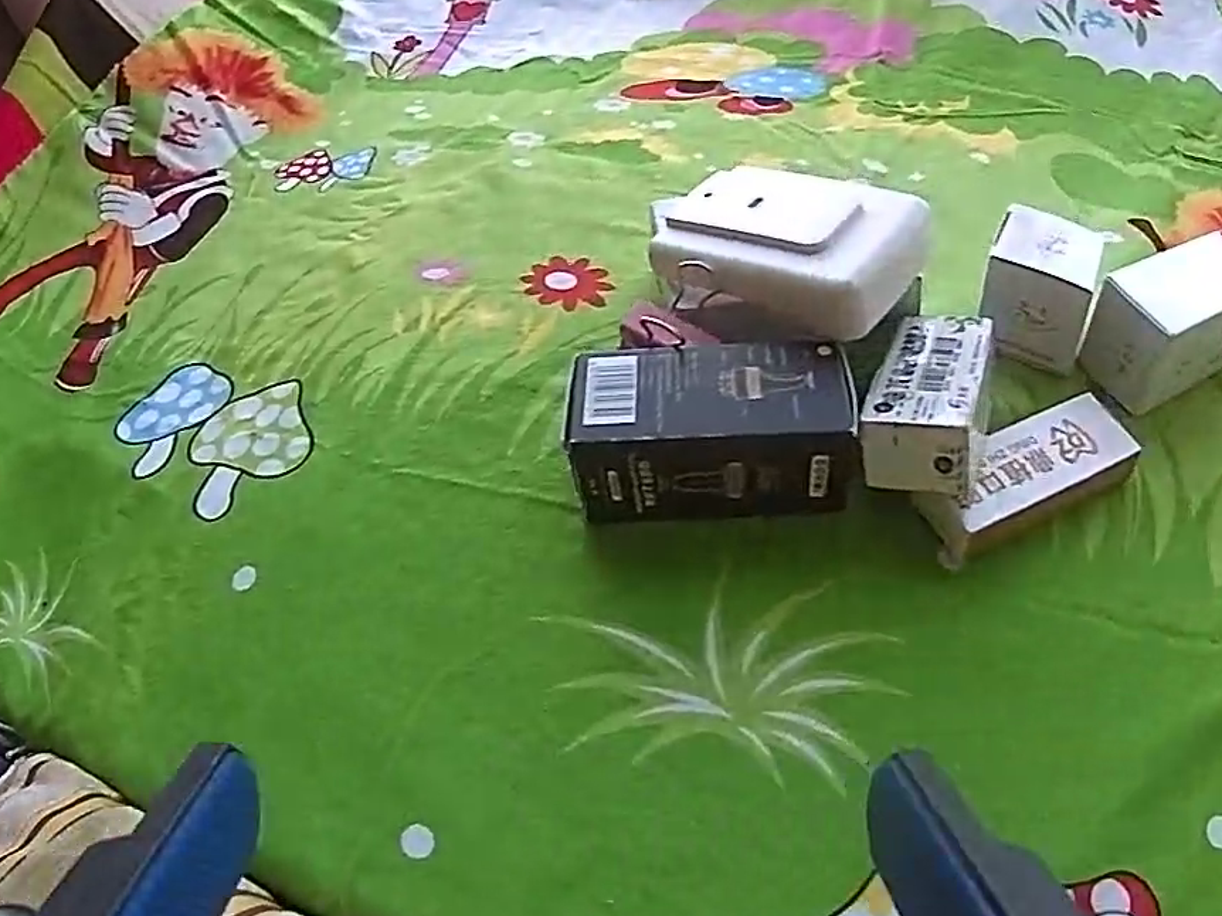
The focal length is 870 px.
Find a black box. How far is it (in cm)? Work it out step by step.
Position in the image: (744, 426)
Endpoints: (564, 438), (854, 424)
Size in the image = sqrt((854 - 564)^2 + (438 - 424)^2) = 290 px
Actual size: about 8.2 cm
Depth = focal length * actual size / size in the image = 870 * 8.2 / 290 = 24.6 cm
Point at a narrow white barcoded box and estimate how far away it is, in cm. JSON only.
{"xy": [925, 400], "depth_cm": 23.6}
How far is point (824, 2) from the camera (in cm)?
46.2
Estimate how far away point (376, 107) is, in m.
0.480
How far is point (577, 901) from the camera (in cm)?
20.9
